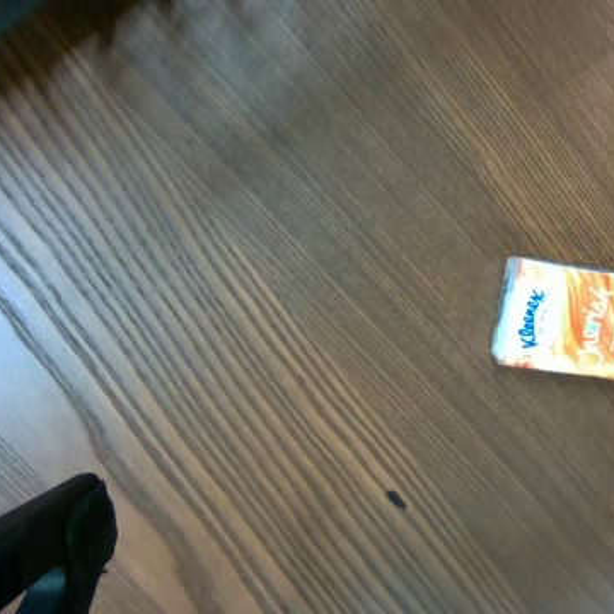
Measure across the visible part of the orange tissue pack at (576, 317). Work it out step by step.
True span ≈ 5.0 cm
Endpoints: (567, 372), (584, 269)
Span in pixels = √((584 − 567)² + (372 − 269)²) = 104 px
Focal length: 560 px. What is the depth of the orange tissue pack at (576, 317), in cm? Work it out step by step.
Distance from the camera = focal length × true span ÷ span in pixels = 560 × 5.0 ÷ 104 = 26.9 cm
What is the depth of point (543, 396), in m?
0.295
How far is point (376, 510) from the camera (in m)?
0.291
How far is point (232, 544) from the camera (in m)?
0.285
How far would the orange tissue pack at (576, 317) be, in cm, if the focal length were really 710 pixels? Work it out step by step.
Distance from the camera = focal length × true span ÷ span in pixels = 710 × 5.0 ÷ 104 = 34.1 cm
